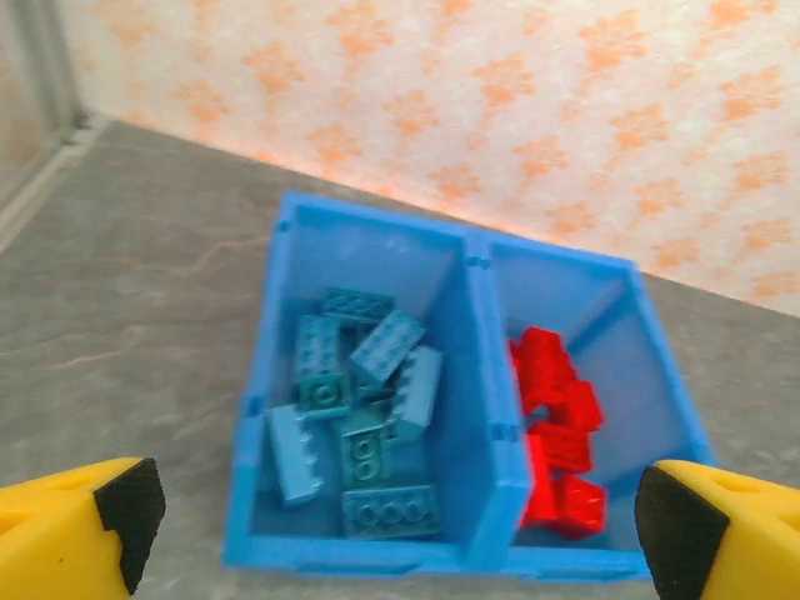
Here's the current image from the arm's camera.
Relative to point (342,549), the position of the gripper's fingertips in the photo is higher.
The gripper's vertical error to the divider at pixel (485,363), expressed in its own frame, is 10.2 centimetres down.
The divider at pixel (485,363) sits 31.7 centimetres from the camera.
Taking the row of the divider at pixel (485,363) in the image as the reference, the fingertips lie below it.
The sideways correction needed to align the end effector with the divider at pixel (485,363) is 5.5 centimetres to the right.
